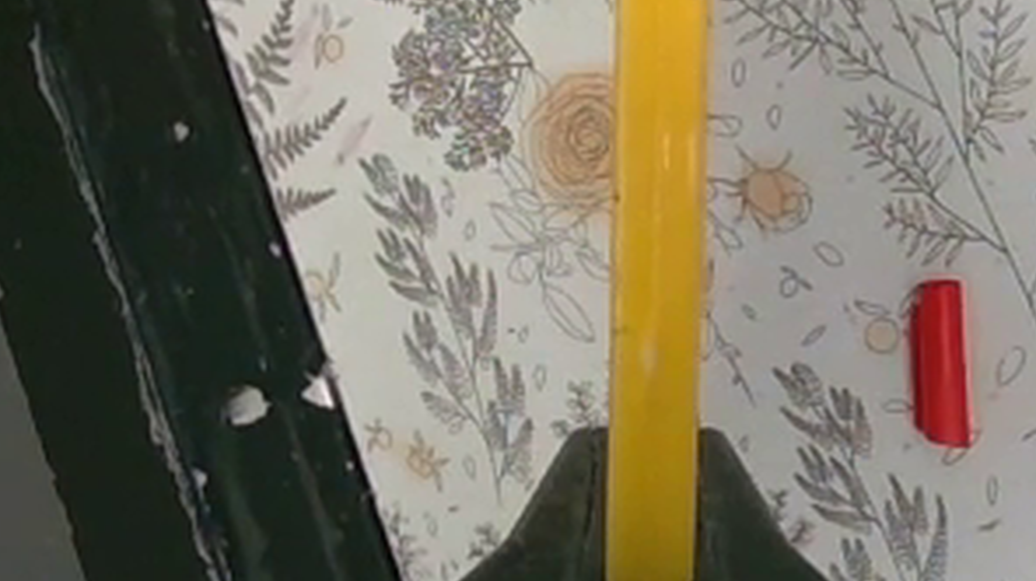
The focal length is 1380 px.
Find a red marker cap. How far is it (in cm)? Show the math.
Location: (939, 320)
Endpoints: (936, 281), (944, 442)
Apparent span = sqrt((944 - 936)**2 + (442 - 281)**2) = 161 px
Real span ~ 4.1 cm
Distance = focal length * real span / apparent span = 1380 * 4.1 / 161 = 35.1 cm
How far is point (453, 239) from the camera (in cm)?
40.6
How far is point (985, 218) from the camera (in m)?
0.349
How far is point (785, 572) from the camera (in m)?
0.102
